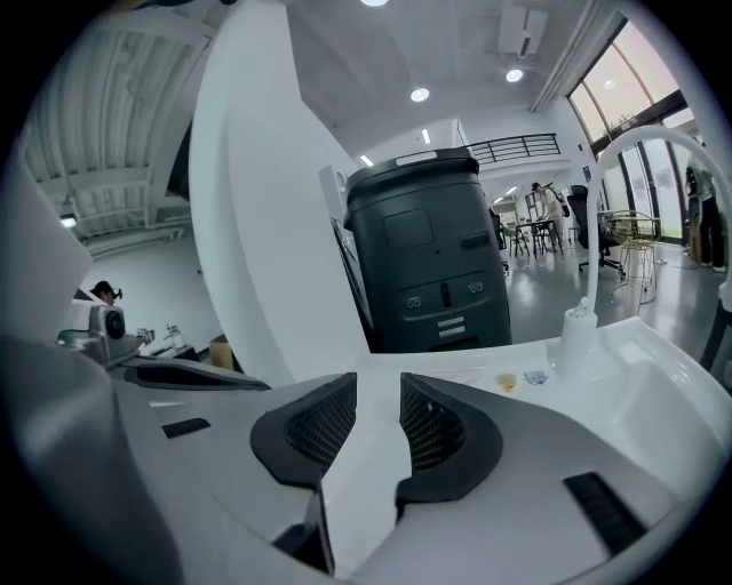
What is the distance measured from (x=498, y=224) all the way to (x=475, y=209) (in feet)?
9.077

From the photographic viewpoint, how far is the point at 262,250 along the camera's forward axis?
8.98 inches

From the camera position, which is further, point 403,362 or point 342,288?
point 342,288

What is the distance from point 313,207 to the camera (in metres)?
0.350

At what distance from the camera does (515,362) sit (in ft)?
0.824

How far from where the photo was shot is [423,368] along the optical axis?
325mm

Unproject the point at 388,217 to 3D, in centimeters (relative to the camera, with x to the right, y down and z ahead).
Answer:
(5.3, -23.6, 54.3)

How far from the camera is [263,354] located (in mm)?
250

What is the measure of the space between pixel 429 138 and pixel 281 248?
232.37 inches

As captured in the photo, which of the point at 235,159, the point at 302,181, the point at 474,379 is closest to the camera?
the point at 235,159

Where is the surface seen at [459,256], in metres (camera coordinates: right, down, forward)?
(0.290, -0.109, 0.536)

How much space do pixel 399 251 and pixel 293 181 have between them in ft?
1.236

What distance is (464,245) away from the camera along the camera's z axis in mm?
527

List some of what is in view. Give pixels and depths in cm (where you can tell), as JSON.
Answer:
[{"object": "cabinet", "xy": [435, 263], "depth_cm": 55.0}, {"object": "bottle", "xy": [578, 331]}]

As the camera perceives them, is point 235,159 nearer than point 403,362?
Yes

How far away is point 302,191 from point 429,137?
575.6 cm

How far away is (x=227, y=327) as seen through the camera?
292mm

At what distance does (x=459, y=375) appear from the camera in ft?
0.924
